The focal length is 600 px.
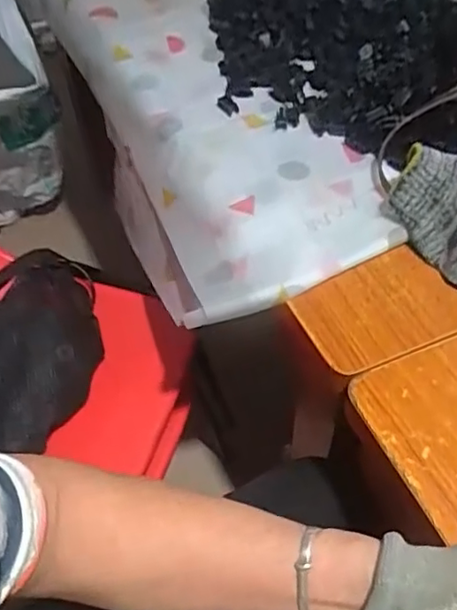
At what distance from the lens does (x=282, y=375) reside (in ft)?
3.145

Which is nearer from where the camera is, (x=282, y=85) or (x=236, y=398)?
(x=282, y=85)

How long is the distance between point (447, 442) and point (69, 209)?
1206 millimetres

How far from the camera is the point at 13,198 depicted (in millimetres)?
1386

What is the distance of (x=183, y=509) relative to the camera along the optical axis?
324 millimetres

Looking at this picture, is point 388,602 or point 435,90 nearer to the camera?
point 388,602

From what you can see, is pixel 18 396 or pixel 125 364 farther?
pixel 125 364

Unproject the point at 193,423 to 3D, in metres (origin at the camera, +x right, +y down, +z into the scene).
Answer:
(-0.060, 0.205, 0.999)

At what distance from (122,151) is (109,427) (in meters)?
0.327

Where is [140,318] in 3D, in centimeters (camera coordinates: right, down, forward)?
(-10.8, 2.3, 76.7)

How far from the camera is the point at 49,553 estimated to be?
0.321 meters

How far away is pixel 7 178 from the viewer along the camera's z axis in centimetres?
130.1

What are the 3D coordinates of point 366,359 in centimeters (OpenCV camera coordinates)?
(11.3, 4.6, 48.5)

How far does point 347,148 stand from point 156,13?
0.354m

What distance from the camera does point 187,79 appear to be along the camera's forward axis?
28.87 inches

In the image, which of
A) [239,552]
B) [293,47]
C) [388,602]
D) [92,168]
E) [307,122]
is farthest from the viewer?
[92,168]

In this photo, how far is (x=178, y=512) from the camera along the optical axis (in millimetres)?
324

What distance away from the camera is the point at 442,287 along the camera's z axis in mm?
535

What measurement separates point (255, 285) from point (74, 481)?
254 millimetres

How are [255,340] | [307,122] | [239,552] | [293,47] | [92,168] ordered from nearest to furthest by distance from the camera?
[239,552] → [307,122] → [293,47] → [255,340] → [92,168]

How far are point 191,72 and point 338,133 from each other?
18.7 centimetres

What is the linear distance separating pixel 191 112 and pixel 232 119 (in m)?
0.044

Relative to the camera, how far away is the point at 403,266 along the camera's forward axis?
21.81 inches
